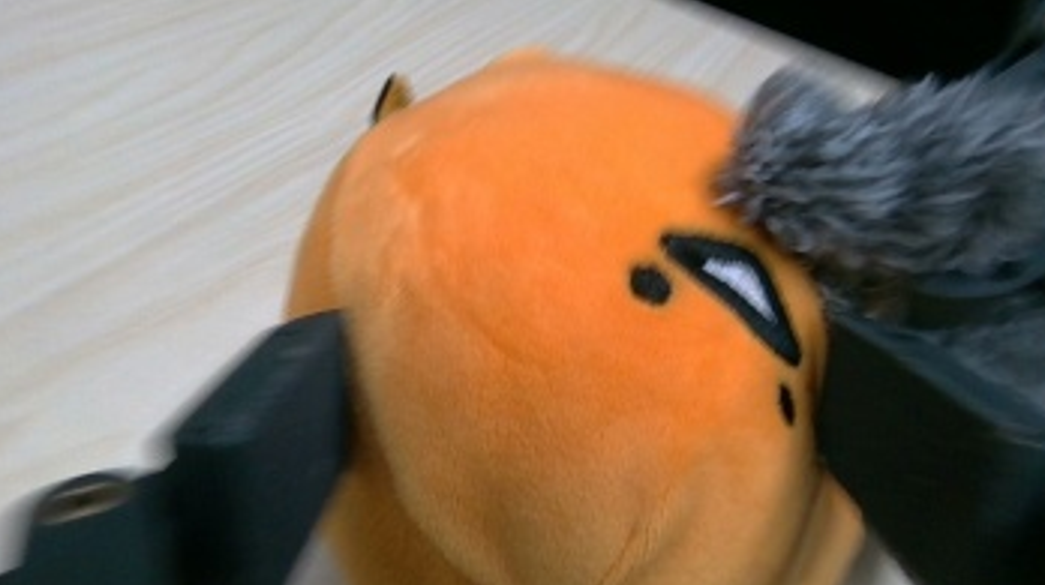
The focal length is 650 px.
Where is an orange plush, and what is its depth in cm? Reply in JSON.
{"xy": [590, 514], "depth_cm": 7.5}
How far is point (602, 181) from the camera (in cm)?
10.4
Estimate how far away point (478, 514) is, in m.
0.079
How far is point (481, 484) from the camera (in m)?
0.078
